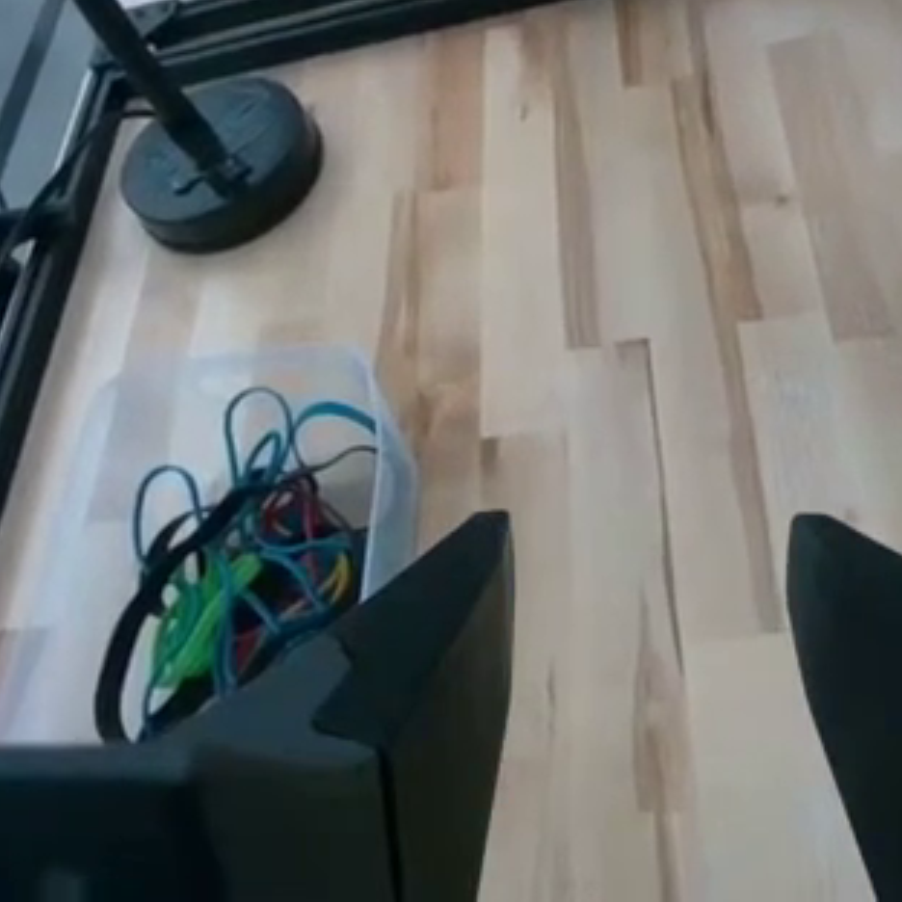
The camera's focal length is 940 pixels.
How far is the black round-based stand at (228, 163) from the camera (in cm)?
57.6
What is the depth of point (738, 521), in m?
0.411
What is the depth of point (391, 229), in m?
0.549
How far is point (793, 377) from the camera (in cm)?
44.1
